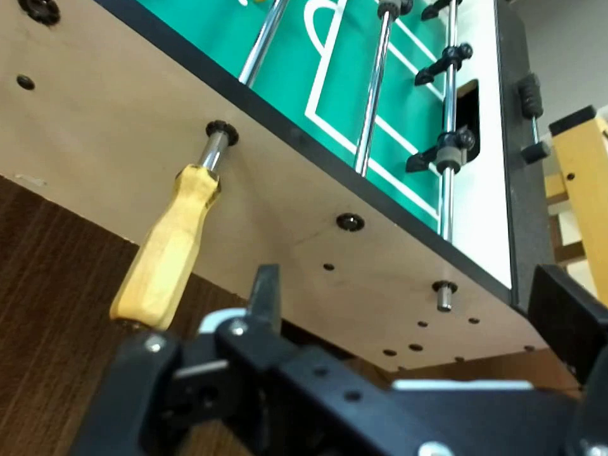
Q1. what depth is the surface at <151, 399> at
A1. Approximately 3.5 in.

Q2. The surface at <163, 100>: less than 8 in from camera?
A2. No.

Q3. The surface at <313, 42> is how far from the surface at <151, 399>?
A3. approx 25.7 in

